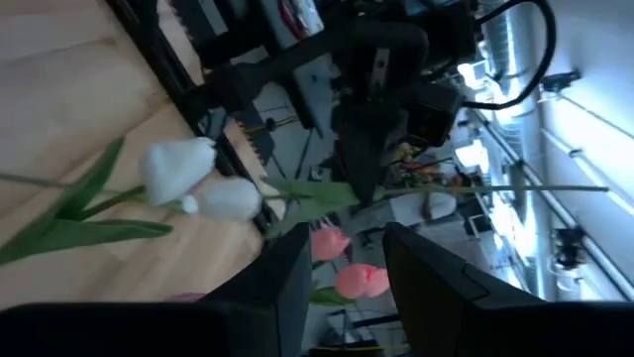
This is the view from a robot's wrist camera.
Query: Order the point at x=599, y=62 and the point at x=51, y=64 by distance to the camera: which is closest?
A) the point at x=51, y=64
B) the point at x=599, y=62
Result: A
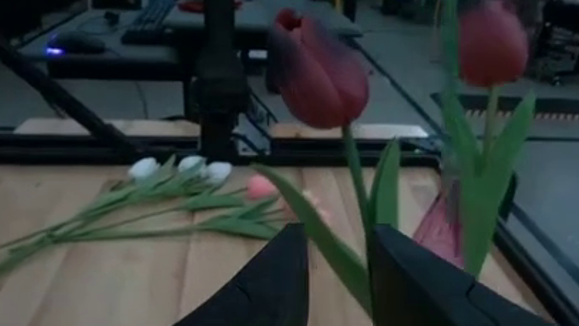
Query: Order the point at x=565, y=205 and the point at x=41, y=279 by distance to the camera: which is closest?
A) the point at x=565, y=205
B) the point at x=41, y=279
Result: B
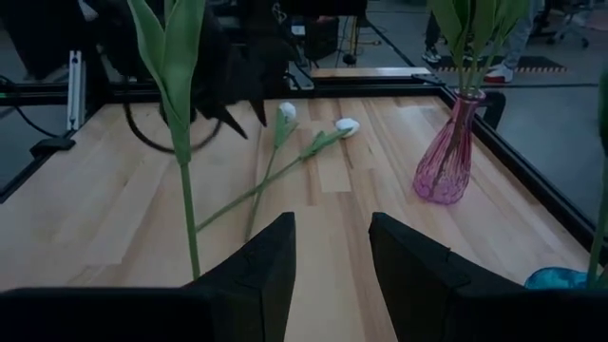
Query: Order the point at x=87, y=230 and the point at x=27, y=25 by distance to the camera: which is closest?
A) the point at x=27, y=25
B) the point at x=87, y=230
Result: B
